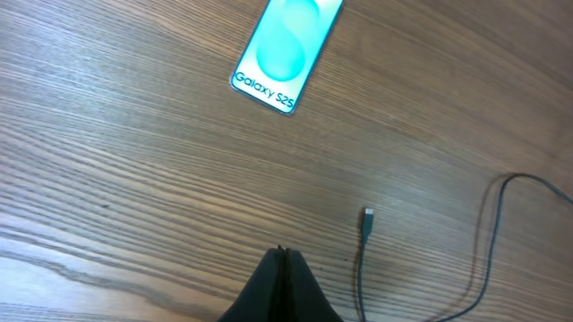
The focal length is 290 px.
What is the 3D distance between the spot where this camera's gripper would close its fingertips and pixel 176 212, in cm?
21.4

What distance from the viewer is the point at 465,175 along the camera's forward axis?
0.38m

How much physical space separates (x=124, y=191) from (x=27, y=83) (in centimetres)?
11.8

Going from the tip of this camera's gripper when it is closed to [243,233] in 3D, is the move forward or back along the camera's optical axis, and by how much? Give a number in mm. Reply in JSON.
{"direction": "forward", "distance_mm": 205}

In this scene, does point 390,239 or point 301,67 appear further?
point 390,239

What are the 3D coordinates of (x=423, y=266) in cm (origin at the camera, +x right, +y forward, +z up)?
(17.4, 36.7, -13.4)

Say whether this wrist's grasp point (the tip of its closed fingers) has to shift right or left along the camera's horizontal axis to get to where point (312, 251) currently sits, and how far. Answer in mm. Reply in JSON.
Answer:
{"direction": "right", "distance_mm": 29}

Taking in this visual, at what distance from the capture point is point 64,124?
25.0 cm

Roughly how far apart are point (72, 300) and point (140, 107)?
0.612ft

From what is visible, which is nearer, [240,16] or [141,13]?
[141,13]

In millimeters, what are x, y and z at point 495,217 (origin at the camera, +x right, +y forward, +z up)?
(286, 395, -77)

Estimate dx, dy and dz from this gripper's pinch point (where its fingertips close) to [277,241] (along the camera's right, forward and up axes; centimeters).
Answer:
(-1.0, 21.5, -5.1)

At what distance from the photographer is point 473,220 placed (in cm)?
38.4

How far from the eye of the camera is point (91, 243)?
26.2cm

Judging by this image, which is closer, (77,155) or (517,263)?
(77,155)

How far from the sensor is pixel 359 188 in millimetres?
333

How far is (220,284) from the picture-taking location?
297mm

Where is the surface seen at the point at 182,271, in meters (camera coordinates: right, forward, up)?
(-0.104, 0.286, -0.109)

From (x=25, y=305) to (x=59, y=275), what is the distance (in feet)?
0.12

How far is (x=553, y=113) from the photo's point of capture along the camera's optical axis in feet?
1.35

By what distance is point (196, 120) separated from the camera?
280mm

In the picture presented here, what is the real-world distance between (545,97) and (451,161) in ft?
0.60

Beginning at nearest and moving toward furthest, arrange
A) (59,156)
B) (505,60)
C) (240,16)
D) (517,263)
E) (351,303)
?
(59,156)
(240,16)
(351,303)
(505,60)
(517,263)

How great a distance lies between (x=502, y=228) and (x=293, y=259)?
17.36 inches

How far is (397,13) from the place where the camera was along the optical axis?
0.33m

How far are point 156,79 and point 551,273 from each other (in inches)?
23.56

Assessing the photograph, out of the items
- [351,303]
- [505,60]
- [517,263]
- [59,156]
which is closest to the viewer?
[59,156]
